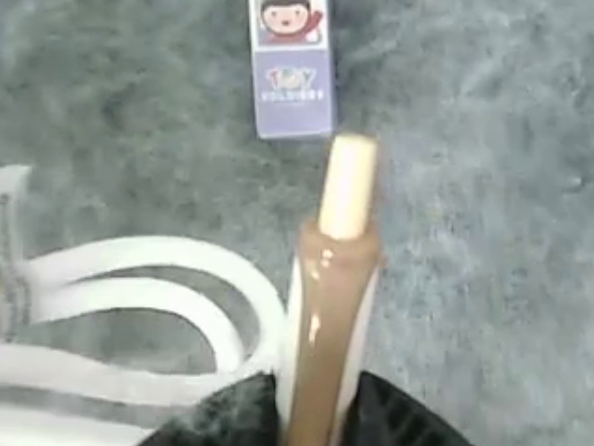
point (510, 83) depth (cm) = 19
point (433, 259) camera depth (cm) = 20
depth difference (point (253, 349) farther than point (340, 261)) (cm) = 8
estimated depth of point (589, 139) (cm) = 19
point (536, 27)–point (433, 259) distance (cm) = 6
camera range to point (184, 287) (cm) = 20
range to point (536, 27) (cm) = 19
